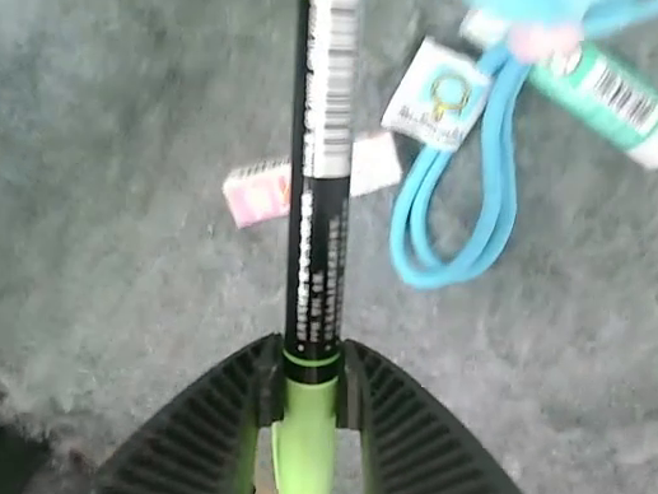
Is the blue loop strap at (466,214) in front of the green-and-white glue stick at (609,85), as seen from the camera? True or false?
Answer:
False.
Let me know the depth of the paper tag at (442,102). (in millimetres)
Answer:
That's 194 mm.
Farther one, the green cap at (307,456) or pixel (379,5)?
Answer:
That's pixel (379,5).
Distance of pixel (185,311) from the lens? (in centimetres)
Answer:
Maybe 23.2 cm.
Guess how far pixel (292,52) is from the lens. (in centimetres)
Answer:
19.3 cm, roughly.
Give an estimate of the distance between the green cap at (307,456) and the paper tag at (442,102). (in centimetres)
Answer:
Approximately 12.4 cm.
